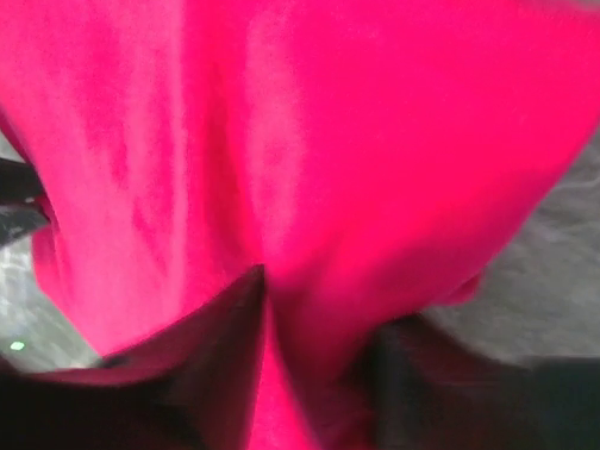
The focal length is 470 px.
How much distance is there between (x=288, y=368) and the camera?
0.459 ft

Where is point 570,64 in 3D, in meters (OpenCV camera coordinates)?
(0.051, -0.030, 0.083)

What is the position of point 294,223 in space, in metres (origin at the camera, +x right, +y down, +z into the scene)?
(-0.001, -0.001, 0.128)

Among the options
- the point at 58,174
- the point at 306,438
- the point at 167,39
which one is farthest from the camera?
the point at 58,174

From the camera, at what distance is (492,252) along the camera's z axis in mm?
111

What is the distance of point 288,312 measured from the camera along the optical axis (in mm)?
133

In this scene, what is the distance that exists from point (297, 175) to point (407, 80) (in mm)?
39

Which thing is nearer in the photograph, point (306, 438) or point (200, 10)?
point (200, 10)

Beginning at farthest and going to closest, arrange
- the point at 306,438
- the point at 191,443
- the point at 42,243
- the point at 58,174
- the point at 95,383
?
the point at 42,243 → the point at 58,174 → the point at 306,438 → the point at 191,443 → the point at 95,383

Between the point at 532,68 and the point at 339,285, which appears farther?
the point at 339,285

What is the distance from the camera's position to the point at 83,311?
247 mm

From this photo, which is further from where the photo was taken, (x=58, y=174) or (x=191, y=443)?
(x=58, y=174)

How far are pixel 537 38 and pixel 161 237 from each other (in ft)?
0.447

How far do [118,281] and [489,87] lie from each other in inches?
6.89

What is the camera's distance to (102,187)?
0.189 metres

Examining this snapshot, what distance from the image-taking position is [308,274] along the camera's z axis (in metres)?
0.127

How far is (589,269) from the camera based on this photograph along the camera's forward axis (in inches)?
4.23

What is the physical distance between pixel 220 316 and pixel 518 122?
7.4 cm

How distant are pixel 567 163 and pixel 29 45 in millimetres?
187

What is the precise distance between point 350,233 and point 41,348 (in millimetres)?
450

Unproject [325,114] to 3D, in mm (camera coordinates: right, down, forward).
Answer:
(6, -27, 116)

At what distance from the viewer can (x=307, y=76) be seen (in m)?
0.116

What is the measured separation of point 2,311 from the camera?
0.494 meters
